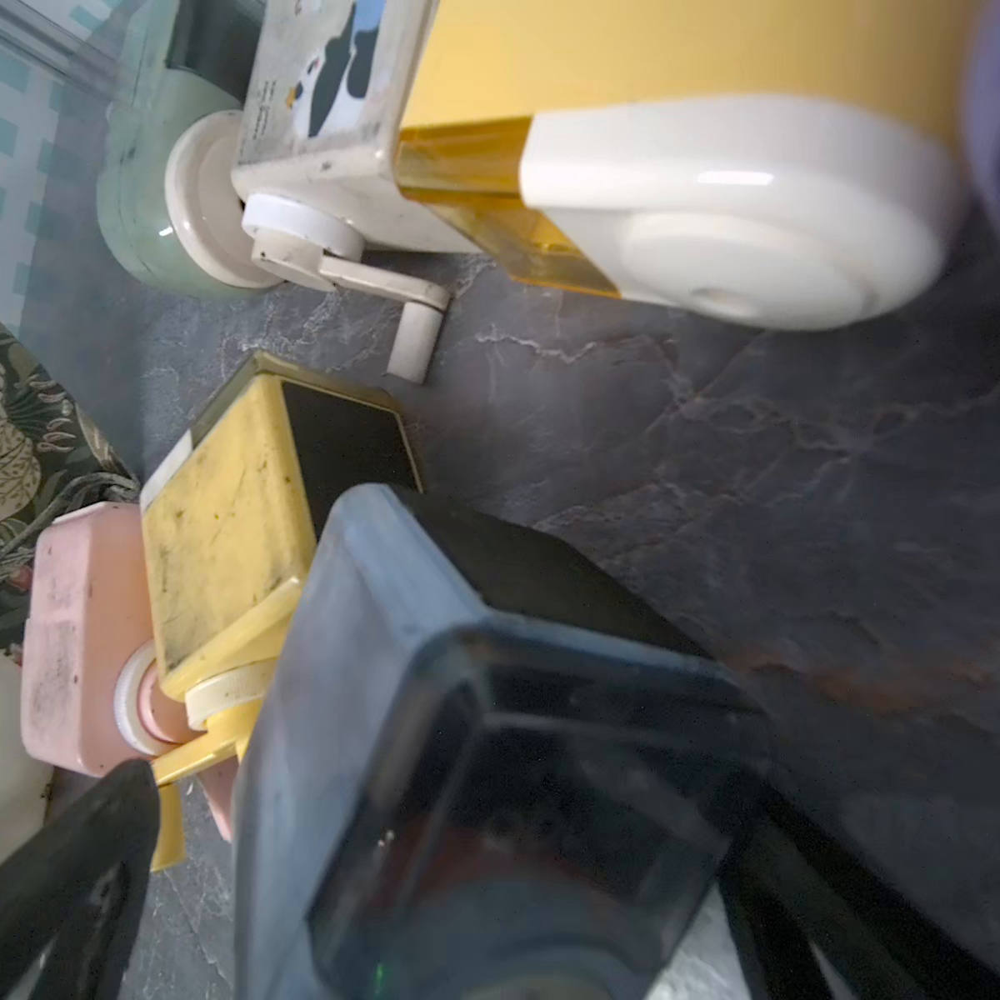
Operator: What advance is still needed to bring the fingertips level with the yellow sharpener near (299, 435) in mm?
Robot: Around 60 mm
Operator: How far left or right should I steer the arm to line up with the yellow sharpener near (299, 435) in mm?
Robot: 33 mm to the left
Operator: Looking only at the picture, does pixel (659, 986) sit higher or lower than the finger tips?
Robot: Lower
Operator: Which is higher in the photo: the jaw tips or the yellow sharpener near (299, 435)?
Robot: The yellow sharpener near (299, 435)
